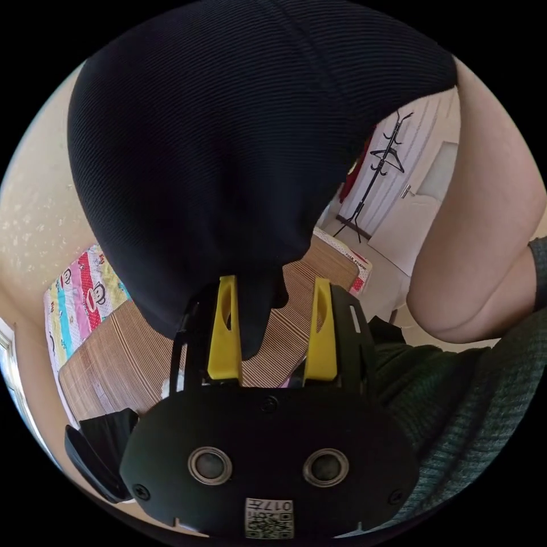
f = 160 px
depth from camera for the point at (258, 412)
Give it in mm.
about 42 millimetres

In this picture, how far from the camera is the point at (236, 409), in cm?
about 4.2 centimetres

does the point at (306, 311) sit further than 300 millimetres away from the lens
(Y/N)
Y

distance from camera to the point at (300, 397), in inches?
about 1.8 inches

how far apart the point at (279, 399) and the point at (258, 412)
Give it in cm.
about 0.9 centimetres

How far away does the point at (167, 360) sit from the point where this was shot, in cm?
about 49.5 centimetres

